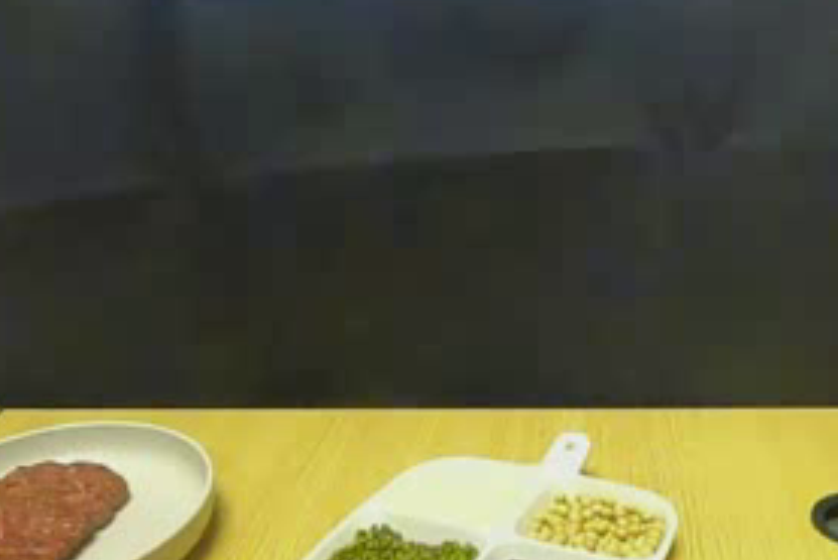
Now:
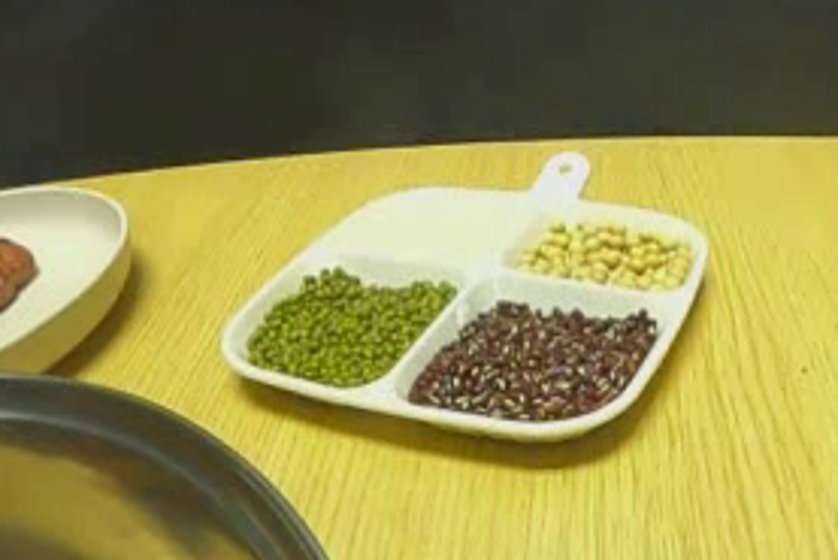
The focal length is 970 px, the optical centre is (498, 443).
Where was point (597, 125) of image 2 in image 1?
[601, 397]
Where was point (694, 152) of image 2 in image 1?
[678, 426]
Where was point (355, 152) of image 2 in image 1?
[398, 412]
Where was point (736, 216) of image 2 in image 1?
[704, 490]
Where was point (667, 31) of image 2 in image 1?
[661, 313]
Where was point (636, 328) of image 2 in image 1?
out of view
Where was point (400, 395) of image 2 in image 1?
out of view
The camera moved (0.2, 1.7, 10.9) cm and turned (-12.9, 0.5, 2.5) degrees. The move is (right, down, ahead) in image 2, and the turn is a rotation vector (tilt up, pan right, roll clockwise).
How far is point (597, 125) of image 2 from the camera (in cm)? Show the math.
Match in image 1: (601, 397)
Lens distortion: too large to triangulate
Depth by eye ~ 53.3 cm
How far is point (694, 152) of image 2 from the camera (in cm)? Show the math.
Match in image 1: (678, 426)
Lens distortion: too large to triangulate
Depth by eye ~ 50.2 cm
